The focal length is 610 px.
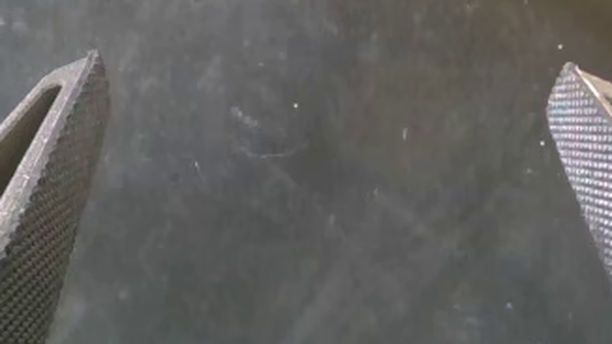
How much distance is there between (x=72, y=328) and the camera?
1.004ft

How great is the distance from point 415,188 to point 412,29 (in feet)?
0.228

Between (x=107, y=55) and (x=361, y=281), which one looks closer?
(x=361, y=281)

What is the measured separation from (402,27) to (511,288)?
118 mm

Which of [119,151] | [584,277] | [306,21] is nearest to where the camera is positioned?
[584,277]

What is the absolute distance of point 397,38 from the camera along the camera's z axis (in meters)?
0.266

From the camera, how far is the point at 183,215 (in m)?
0.291

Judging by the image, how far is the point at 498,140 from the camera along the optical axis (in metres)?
0.257

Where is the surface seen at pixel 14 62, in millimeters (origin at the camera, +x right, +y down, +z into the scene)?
(-154, -57, 311)

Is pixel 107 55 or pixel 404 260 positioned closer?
pixel 404 260

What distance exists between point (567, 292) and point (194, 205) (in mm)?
165

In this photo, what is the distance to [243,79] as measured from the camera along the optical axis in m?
0.283

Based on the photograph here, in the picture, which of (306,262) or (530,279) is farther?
(306,262)

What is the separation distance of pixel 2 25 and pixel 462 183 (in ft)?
0.812

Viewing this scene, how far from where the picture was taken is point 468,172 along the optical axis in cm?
26.1

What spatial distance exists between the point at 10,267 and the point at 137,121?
215 mm

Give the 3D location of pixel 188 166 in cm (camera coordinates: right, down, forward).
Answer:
(-5.6, -0.3, 29.0)

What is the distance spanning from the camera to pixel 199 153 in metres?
0.289

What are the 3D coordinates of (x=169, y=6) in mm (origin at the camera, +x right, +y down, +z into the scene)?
(-67, -81, 290)

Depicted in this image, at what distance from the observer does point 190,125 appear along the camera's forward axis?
0.289 metres

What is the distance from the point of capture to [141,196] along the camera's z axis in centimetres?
29.6

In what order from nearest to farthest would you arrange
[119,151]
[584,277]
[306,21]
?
[584,277]
[306,21]
[119,151]
